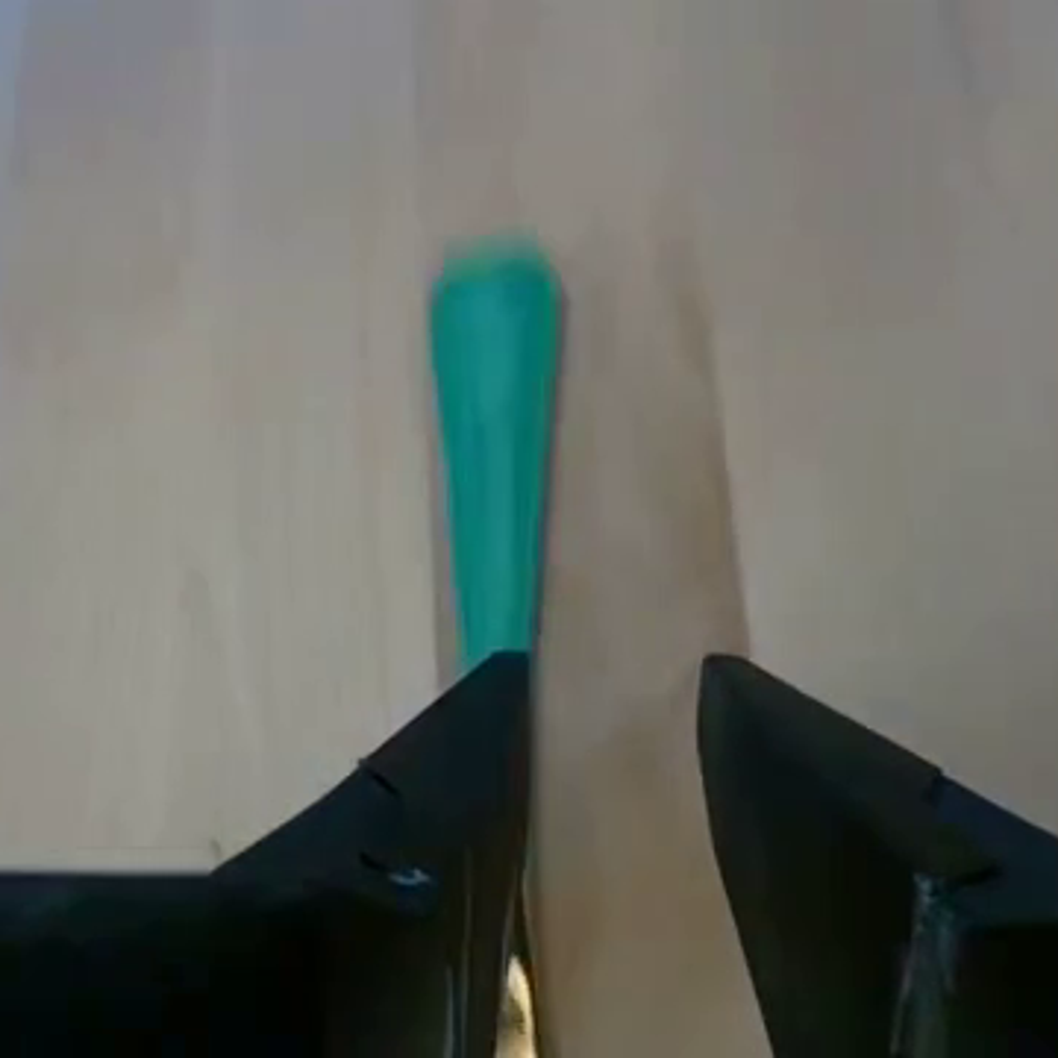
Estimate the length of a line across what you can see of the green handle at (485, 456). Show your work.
Actual size: about 1.8 cm
Edges: (442, 456), (551, 456)
Apparent size = 551 - 442 = 109 px
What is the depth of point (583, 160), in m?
0.167
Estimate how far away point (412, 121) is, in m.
0.179
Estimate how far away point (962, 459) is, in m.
0.136
